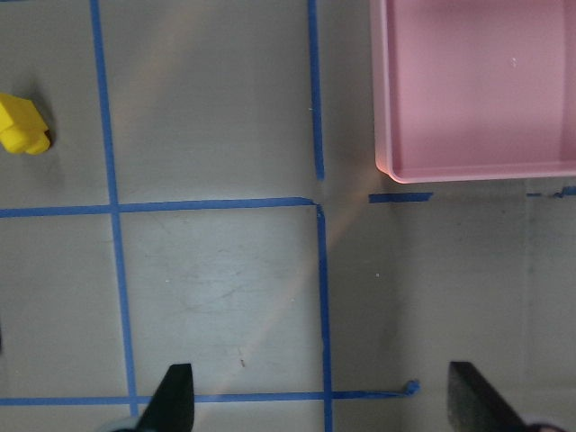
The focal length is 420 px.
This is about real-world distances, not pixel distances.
Q: How far is pixel (15,197) away from pixel (483,321)?
A: ~22.5 inches.
Q: how far pixel (317,416) from pixel (16,282)
A: ~15.7 inches.
Q: How far from pixel (476,150) is pixel (428,136)?
A: ~2.2 inches.
Q: Depth estimate for pixel (16,282), please.
A: ~19.7 inches.
Q: What's the depth to pixel (476,150)?
A: ~18.6 inches.
